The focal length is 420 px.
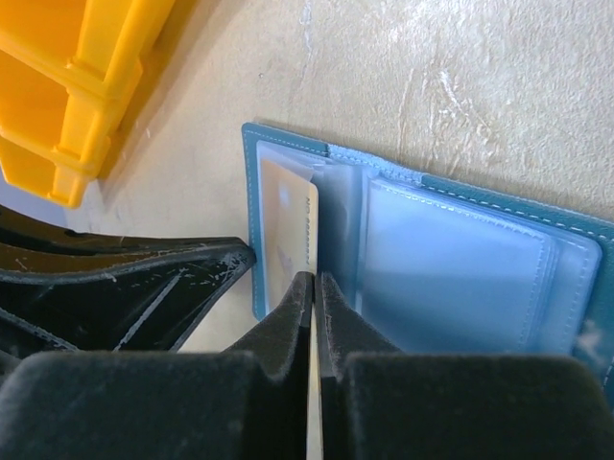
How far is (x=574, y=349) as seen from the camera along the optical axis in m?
0.093

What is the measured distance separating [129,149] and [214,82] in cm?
16.5

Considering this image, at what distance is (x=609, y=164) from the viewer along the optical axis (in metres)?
0.086

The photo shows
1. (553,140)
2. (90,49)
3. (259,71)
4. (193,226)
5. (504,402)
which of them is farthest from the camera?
(193,226)

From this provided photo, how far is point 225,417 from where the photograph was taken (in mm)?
31

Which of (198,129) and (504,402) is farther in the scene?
(198,129)

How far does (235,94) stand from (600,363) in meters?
0.173

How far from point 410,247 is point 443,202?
0.060 feet

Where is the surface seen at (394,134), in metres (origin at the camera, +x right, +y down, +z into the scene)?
(0.027, -0.030, 0.129)

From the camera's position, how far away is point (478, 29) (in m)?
0.102

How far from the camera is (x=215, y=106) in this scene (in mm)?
214

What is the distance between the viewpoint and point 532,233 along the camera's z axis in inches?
3.79

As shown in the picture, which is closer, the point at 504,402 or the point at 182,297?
the point at 504,402

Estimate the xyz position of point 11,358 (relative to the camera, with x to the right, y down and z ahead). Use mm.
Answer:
(-109, 48, 154)

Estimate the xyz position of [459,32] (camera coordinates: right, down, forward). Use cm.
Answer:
(3.9, -5.1, 10.6)

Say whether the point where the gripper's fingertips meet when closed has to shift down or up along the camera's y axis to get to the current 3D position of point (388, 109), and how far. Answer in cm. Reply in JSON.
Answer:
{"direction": "up", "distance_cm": 5.5}

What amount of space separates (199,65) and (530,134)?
0.174 meters

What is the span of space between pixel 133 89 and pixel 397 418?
0.305 meters

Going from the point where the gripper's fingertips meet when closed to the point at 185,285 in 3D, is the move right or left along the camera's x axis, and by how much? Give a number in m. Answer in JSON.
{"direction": "left", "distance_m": 0.057}

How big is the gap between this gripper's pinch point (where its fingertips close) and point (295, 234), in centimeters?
2.1

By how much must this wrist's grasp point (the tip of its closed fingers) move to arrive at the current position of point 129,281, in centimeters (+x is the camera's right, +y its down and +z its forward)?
(-7.6, 0.3, 2.3)

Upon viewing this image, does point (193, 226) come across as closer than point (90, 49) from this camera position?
No

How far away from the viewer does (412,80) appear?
0.120 meters

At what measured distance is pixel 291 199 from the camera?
0.160m

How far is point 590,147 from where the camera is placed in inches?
3.48

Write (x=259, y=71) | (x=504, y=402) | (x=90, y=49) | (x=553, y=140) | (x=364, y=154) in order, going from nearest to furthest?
(x=504, y=402) < (x=553, y=140) < (x=364, y=154) < (x=259, y=71) < (x=90, y=49)

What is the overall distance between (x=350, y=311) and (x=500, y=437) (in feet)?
0.240
